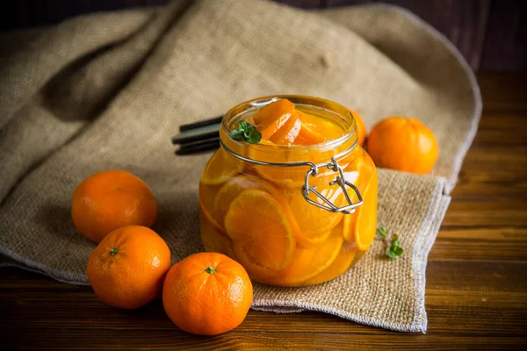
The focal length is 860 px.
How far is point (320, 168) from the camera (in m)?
0.541
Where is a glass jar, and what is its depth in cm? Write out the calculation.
Pixel: (289, 199)
Edge pixels: (199, 203), (375, 197)
Span in pixels = √((375 − 199)² + (203 − 197)²) = 176 px
True span ≈ 11.1 cm
Depth = focal length × true span / span in pixels = 860 × 11.1 / 176 = 54.2 cm
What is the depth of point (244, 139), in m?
0.536
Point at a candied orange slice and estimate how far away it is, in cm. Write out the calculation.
Pixel: (260, 229)
Edge pixels: (240, 193), (284, 268)
Span in pixels = √((284 − 240)² + (268 − 193)²) = 87 px
True span ≈ 5.4 cm
Depth = focal length × true span / span in pixels = 860 × 5.4 / 87 = 53.4 cm
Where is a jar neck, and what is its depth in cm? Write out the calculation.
Pixel: (293, 149)
Edge pixels: (220, 133), (355, 133)
Span in pixels = 355 − 220 = 135 px
True span ≈ 8.5 cm
Depth = focal length × true span / span in pixels = 860 × 8.5 / 135 = 54.1 cm
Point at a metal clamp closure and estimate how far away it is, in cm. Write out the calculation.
Pixel: (314, 173)
Edge pixels: (220, 141), (362, 199)
Span in pixels = √((362 − 220)² + (199 − 141)²) = 153 px
True span ≈ 9.4 cm
Depth = focal length × true span / span in pixels = 860 × 9.4 / 153 = 52.8 cm
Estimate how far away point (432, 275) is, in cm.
58.5
